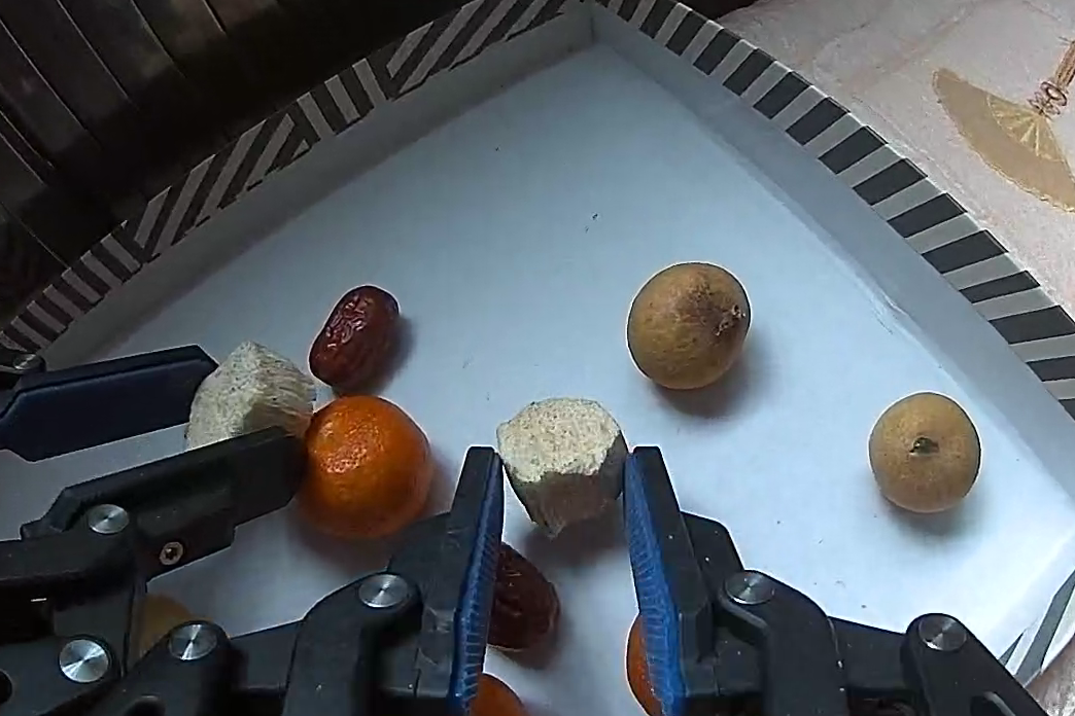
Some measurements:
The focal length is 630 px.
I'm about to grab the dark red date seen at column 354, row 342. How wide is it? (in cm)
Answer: 1.9cm
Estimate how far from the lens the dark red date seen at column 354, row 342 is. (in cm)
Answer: 15.4cm
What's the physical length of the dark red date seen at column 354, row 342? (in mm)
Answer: 28mm
